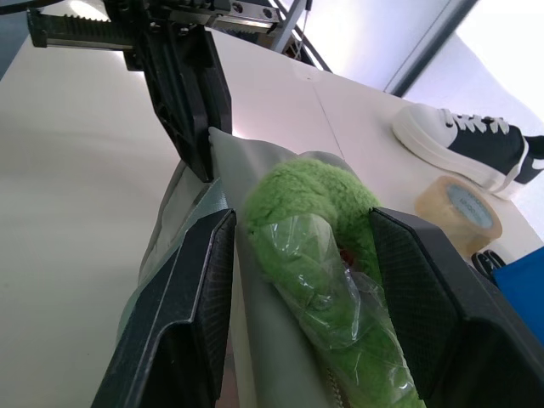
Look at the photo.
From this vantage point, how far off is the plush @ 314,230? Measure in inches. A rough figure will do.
Estimated at 4 in.
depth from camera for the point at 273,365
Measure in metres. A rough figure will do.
That's 0.08 m.
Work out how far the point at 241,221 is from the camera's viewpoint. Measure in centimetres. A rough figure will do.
The depth is 10 cm.
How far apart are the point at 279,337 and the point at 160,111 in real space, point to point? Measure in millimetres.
Roughly 125 mm in a straight line.
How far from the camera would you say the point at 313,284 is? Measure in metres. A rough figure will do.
The depth is 0.08 m.
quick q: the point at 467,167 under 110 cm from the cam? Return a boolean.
true
